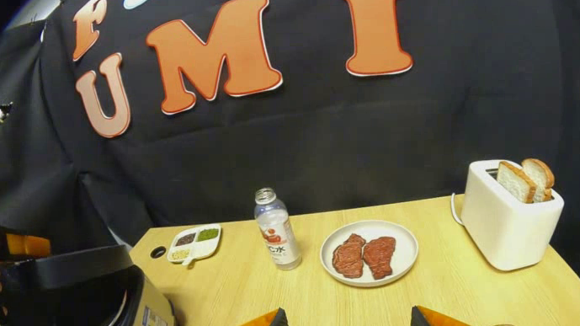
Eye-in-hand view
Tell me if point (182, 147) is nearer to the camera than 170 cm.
Yes.
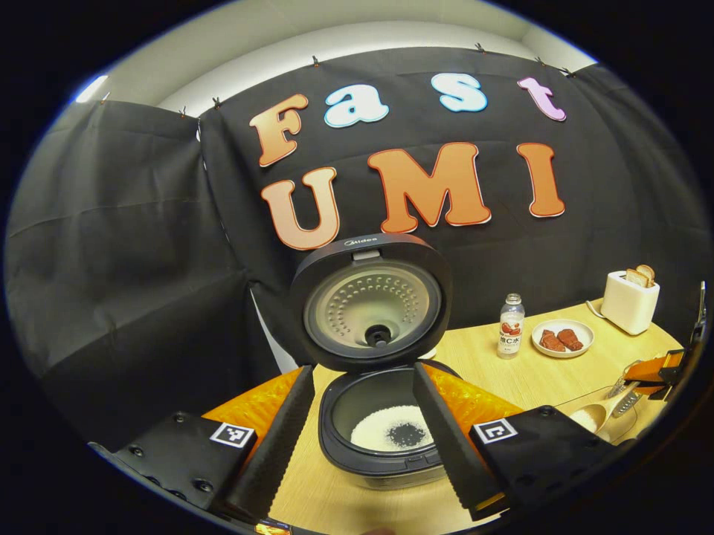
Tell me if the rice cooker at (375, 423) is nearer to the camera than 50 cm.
Yes.
